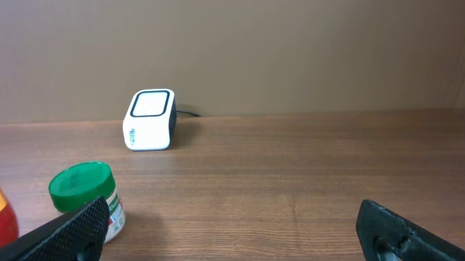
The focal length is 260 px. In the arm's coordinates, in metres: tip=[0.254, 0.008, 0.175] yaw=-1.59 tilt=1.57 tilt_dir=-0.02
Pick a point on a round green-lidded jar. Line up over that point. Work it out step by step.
Round green-lidded jar: pixel (85, 182)
Going straight down, the gripper lands: below the image
Gap right in the image: about -0.172 m
Gap up in the image: about 0.159 m
Image right, in the arm's axes = (cos(yaw), sin(yaw)) = (cos(-1.59), sin(-1.59)) = (-0.019, -1.000)
Image up, in the arm's axes = (-sin(yaw), cos(yaw)) = (1.000, -0.019)
Move = gap right * image right + gap up * image up = -0.172 * (-0.019, -1.000) + 0.159 * (1.000, -0.019) = (0.162, 0.169) m
Target = tip + move = (0.254, 0.008) + (0.162, 0.169) = (0.416, 0.177) m
Distance to move = sqrt(0.162^2 + 0.169^2) = 0.234 m
Lined up to begin with (within 0.02 m)? 0.234 >= 0.02, so no
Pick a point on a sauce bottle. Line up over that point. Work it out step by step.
Sauce bottle: pixel (0, 228)
Going straight down, the gripper lands: below the image
Gap right in the image: about -0.241 m
Gap up in the image: about 0.114 m
Image right, in the arm's axes = (cos(yaw), sin(yaw)) = (cos(-1.59), sin(-1.59)) = (-0.019, -1.000)
Image up, in the arm's axes = (-sin(yaw), cos(yaw)) = (1.000, -0.019)
Move = gap right * image right + gap up * image up = -0.241 * (-0.019, -1.000) + 0.114 * (1.000, -0.019) = (0.119, 0.239) m
Target = tip + move = (0.254, 0.008) + (0.119, 0.239) = (0.373, 0.247) m
Distance to move = sqrt(0.119^2 + 0.239^2) = 0.267 m
Lined up to begin with (within 0.02 m)? 0.267 >= 0.02, so no
